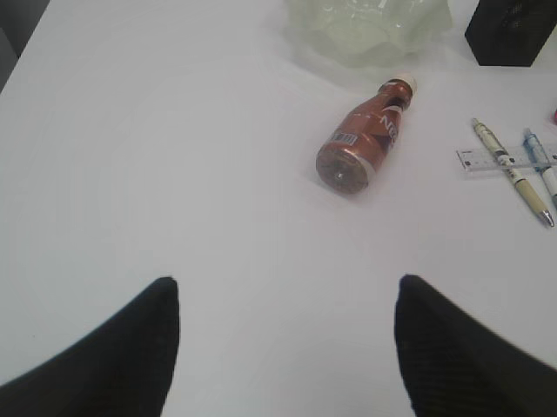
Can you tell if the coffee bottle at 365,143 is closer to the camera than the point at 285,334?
no
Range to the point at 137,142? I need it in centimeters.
approx. 45.5 cm
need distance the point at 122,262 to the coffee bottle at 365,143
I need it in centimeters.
approx. 24.0 cm
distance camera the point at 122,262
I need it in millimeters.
approx. 370 mm
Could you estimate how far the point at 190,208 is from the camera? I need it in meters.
approx. 0.407 m
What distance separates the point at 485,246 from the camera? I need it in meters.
approx. 0.397 m
